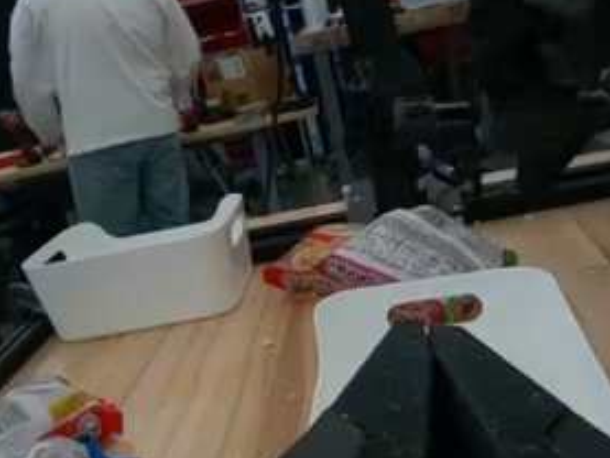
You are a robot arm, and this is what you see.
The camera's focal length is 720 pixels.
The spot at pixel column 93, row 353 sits 656 millimetres from the camera.
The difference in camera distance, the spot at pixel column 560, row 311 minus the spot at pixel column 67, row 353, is -153 millimetres.
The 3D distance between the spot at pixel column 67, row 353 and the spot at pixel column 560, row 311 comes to 437 millimetres.
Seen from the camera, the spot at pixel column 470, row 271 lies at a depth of 618 millimetres.
